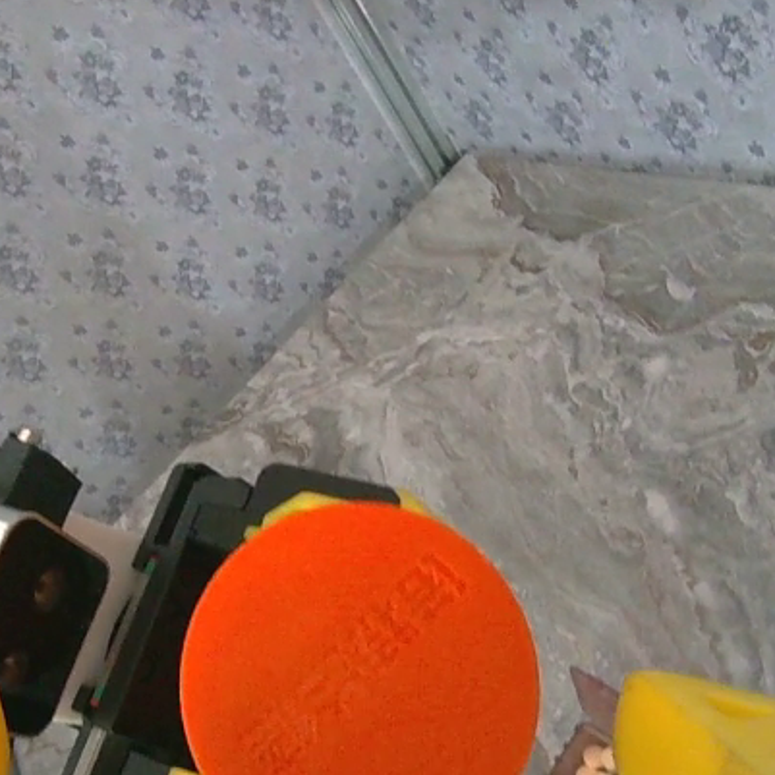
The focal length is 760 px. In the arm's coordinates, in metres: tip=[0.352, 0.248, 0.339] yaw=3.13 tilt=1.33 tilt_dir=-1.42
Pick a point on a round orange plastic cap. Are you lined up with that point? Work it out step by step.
Round orange plastic cap: at (362, 677)
Where the gripper would land if it went straight down: (326, 725)
Error right in the image ≈ 0.005 m
Error up in the image ≈ 0.005 m
Image right, in the arm's axes = (cos(yaw), sin(yaw)) = (cos(3.13), sin(3.13)) = (-1.000, 0.012)
Image up, in the arm's axes = (-sin(yaw), cos(yaw)) = (-0.012, -1.000)
Move = error right × image right + error up × image up = 0.005 × (-1.000, 0.012) + 0.005 × (-0.012, -1.000) = (-0.005, -0.005) m
New position = tip + move = (0.352, 0.248) + (-0.005, -0.005) = (0.347, 0.243) m
Distance to move = √((-0.005)² + (-0.005)²) = 0.007 m
Lined up (within 0.02 m)? 0.007 < 0.02, so yes
